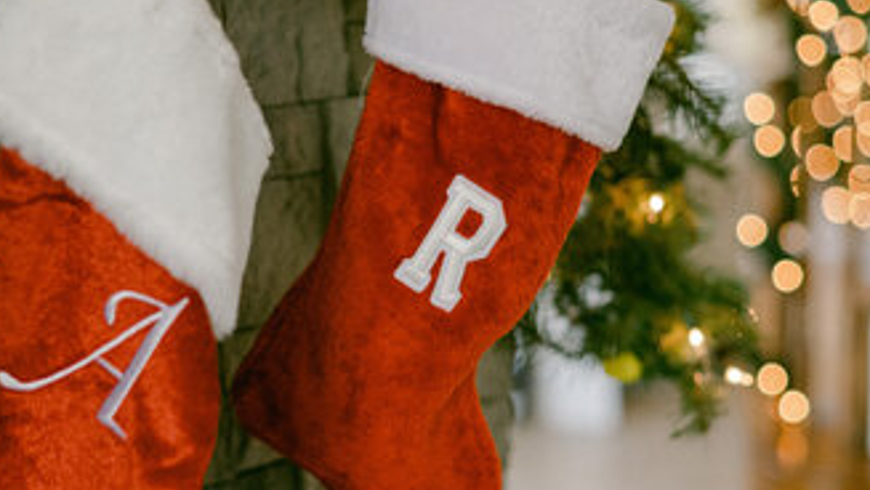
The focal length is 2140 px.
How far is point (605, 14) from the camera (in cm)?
123.2
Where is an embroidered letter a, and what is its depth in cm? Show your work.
Pixel: (102, 355)
Opposite edges: (9, 390), (187, 302)
Size in pixels = √((187 - 9)² + (390 - 302)²) = 199 px
True size ≈ 10.4 cm
Depth = focal length × true size / size in pixels = 2140 × 10.4 / 199 = 111.8 cm
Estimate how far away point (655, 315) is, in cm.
158.8
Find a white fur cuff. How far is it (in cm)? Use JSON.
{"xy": [123, 94], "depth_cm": 109.7}
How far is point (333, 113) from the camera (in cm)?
143.1
